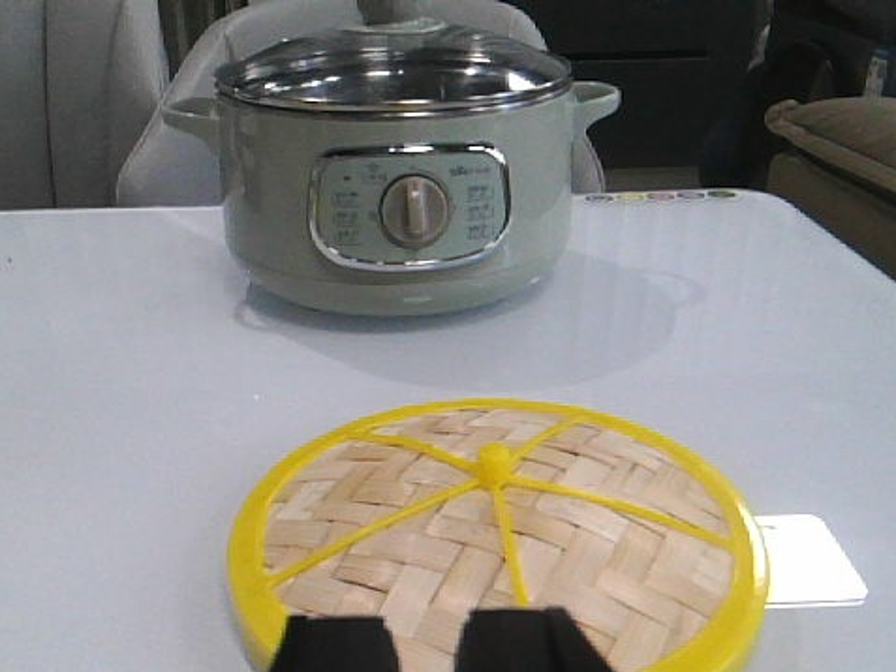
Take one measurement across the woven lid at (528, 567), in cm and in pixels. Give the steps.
Physical span: about 21.1 cm
Endpoints: (236, 613), (756, 532)
Span in the image = sqrt((756 - 236)^2 + (613 - 532)^2) = 526 px
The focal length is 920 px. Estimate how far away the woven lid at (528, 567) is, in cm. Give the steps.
Depth = focal length * physical span / span in the image = 920 * 21.1 / 526 = 36.9 cm
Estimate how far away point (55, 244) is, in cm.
77.4
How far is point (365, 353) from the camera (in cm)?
58.3
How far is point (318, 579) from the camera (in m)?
0.351
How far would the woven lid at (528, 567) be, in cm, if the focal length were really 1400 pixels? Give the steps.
Depth = focal length * physical span / span in the image = 1400 * 21.1 / 526 = 56.2 cm
